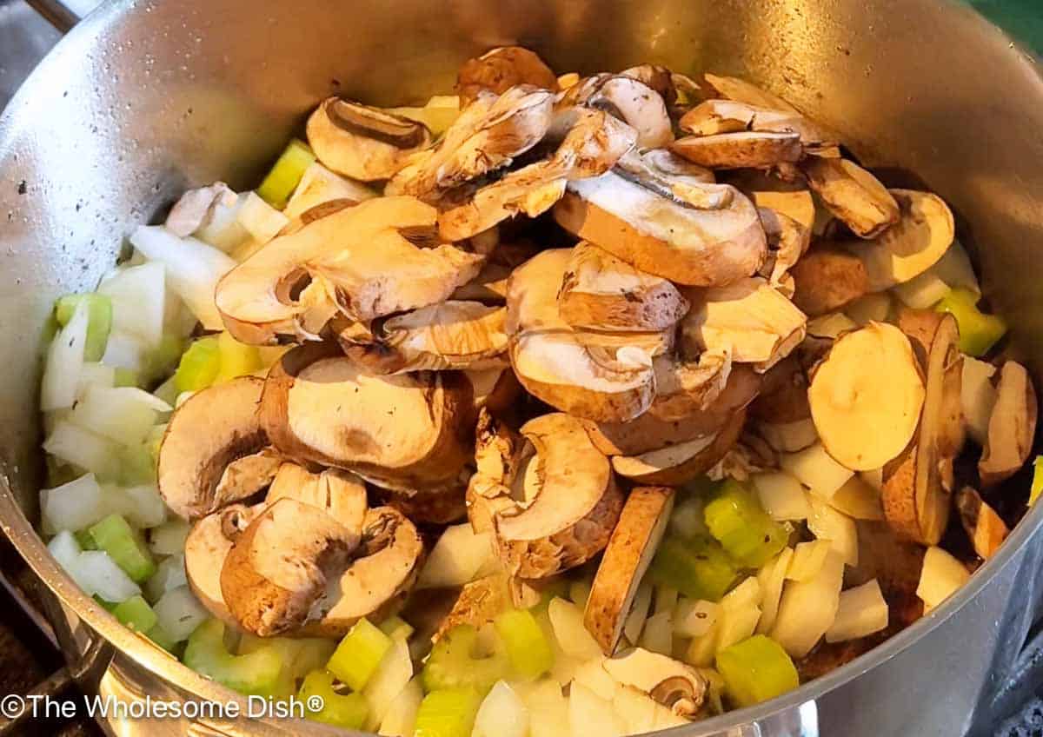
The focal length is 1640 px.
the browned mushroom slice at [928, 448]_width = 30 mm
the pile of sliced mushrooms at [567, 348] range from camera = 312 mm
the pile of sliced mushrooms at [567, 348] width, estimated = 163 mm
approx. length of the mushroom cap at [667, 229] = 42 mm
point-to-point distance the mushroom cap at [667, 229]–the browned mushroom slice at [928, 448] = 70 mm
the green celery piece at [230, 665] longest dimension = 20 mm
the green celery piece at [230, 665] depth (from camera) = 327 mm
